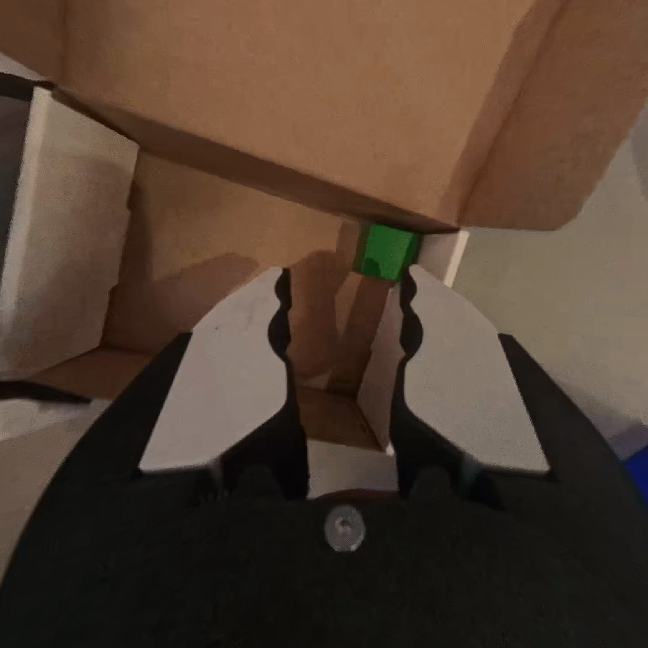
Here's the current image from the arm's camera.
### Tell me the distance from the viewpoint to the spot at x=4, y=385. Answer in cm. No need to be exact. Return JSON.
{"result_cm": 12}

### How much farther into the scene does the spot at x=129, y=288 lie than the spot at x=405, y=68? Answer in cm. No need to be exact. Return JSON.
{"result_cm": 7}

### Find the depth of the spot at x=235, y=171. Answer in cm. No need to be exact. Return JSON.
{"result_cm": 15}

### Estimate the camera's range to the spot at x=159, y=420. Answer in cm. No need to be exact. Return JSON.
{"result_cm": 7}

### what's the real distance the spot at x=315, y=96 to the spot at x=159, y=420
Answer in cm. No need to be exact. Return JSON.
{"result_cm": 11}

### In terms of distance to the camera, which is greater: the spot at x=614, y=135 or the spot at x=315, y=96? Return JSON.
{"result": "spot at x=315, y=96"}

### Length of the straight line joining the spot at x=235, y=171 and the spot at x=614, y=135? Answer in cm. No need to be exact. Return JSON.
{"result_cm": 14}

